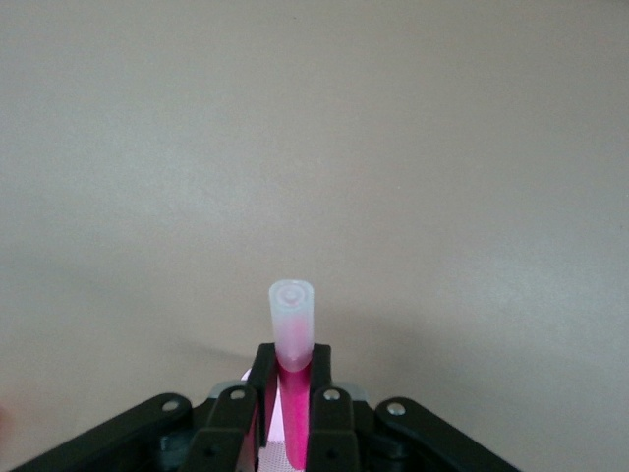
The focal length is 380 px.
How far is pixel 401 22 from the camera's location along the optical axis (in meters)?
0.391

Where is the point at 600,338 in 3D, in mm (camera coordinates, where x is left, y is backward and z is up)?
(-289, -384, -100)

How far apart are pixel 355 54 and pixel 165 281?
298 mm

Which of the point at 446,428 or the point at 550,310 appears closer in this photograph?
the point at 446,428

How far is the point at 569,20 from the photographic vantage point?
395 mm

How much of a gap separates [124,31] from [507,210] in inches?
16.93

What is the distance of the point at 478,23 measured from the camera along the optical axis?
1.289 ft

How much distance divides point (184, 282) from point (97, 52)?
0.249 m

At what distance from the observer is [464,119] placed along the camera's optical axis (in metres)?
0.389

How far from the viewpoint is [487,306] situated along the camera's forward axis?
15.04 inches

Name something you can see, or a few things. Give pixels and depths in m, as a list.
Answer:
- pink marker [292, 324]: 0.138 m

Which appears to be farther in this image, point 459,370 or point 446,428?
point 459,370

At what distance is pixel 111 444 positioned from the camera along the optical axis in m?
0.094

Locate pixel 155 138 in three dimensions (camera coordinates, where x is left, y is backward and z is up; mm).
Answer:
(162, -380, 102)

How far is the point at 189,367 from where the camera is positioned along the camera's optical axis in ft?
1.221

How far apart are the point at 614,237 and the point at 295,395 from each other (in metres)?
0.397

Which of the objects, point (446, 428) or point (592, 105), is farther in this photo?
point (592, 105)

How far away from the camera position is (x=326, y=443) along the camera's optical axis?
8.9cm
